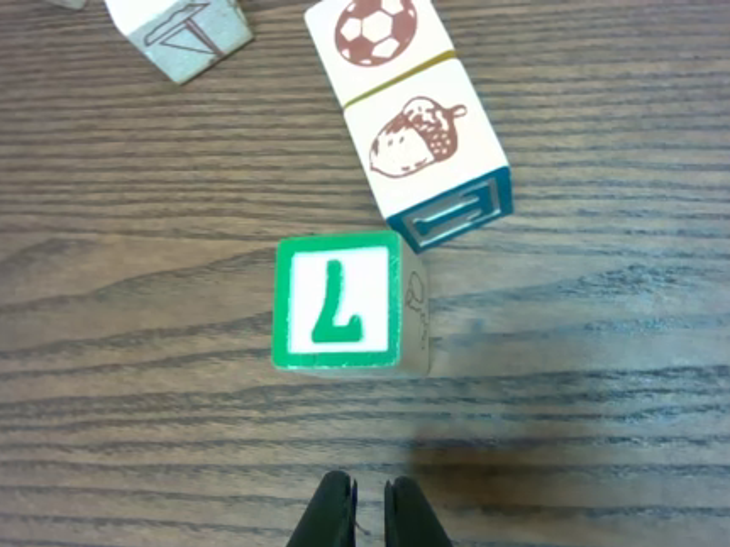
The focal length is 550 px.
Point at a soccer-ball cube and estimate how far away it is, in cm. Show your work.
Location: (365, 39)
Edge pixels: (336, 33), (414, 33)
Size in the image = 414 − 336 = 78 px
Real size ≈ 2.0 cm
Depth = focal length × real size ÷ size in the image = 550 × 2.0 ÷ 78 = 14.1 cm
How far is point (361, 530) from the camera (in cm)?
7.3
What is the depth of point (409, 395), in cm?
14.2
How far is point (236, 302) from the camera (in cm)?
16.1
